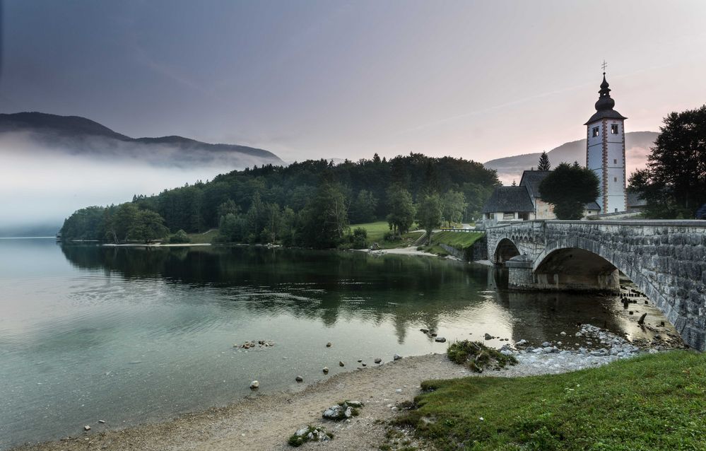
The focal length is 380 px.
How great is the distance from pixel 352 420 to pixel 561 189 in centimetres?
7129

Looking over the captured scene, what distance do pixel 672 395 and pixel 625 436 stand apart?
2658 mm

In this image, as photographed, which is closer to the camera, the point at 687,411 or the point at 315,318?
the point at 687,411

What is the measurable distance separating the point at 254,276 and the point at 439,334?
40612mm

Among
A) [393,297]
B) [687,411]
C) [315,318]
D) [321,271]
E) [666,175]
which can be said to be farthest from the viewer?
[321,271]

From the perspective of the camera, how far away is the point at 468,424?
11.7m

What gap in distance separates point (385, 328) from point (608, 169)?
72.4 m

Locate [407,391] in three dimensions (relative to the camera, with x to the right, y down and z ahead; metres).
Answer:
(2.39, 7.32, 16.64)

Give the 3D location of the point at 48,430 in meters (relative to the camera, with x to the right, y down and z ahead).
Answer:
(-12.05, 8.09, 14.98)

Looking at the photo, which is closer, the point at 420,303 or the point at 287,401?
the point at 287,401

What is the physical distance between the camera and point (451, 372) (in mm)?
19141

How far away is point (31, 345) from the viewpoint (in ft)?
85.7

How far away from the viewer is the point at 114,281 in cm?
5681

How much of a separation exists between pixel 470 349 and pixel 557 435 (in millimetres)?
12197

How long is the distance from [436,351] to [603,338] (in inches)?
433

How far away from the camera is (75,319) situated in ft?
109

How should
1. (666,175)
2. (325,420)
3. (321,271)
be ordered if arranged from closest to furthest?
1. (325,420)
2. (666,175)
3. (321,271)

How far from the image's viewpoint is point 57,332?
29156 millimetres

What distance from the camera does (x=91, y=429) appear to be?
15.0 metres

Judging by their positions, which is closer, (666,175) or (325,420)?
(325,420)

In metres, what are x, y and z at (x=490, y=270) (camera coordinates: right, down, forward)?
(22.36, 7.28, 61.44)

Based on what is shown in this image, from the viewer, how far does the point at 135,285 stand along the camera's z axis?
172ft

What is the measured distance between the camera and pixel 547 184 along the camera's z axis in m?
73.2
